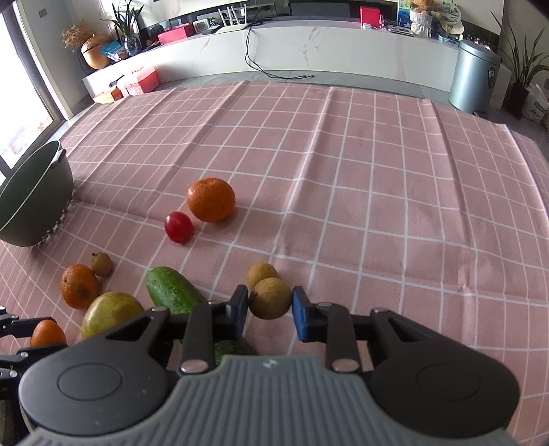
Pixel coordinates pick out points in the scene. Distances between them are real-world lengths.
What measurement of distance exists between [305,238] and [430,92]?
1502 millimetres

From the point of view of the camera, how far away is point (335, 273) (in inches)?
8.09

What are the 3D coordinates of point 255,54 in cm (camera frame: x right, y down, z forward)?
(-9.9, -110.9, 133.4)

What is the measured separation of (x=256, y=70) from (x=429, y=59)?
1081 millimetres

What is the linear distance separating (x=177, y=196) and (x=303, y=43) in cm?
143.3

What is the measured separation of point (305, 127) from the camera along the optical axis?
0.326 metres

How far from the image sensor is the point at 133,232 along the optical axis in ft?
0.867

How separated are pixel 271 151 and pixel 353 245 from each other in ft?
0.518

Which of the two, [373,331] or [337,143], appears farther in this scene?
[337,143]

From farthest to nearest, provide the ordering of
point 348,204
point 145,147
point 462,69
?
point 462,69
point 145,147
point 348,204

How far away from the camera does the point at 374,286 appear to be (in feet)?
0.637

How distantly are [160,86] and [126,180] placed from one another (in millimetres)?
1777

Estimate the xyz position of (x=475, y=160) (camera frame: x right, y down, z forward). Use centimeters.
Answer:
(27.8, -9.7, 26.0)

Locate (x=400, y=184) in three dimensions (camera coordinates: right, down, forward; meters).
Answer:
(0.139, -0.051, 0.250)

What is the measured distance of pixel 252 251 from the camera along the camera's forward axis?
228mm

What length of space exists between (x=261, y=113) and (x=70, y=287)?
34.3cm

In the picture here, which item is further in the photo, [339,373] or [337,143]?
[337,143]

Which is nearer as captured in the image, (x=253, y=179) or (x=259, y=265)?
(x=259, y=265)

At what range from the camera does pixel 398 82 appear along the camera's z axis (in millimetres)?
1195

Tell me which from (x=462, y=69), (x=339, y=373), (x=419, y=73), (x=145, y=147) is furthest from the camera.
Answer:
(x=419, y=73)

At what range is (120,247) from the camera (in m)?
0.255

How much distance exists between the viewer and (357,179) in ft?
0.857

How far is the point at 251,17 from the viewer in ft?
4.119
